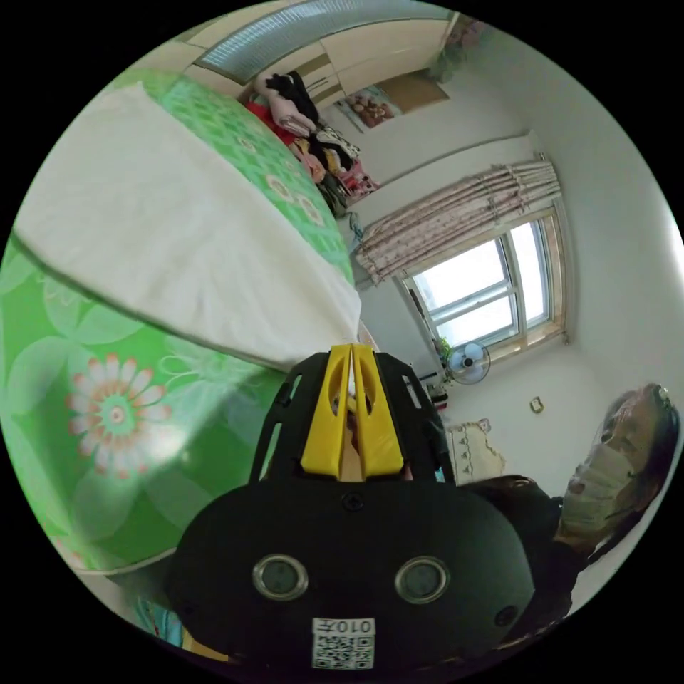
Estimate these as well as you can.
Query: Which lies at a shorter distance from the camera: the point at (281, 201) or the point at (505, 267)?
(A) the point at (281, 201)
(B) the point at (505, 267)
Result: A
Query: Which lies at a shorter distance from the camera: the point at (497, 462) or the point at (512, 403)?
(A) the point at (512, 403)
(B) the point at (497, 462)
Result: B
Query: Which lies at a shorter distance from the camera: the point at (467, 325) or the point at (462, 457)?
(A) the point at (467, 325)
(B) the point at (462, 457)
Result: B
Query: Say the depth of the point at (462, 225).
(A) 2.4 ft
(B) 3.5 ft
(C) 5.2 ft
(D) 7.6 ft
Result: C
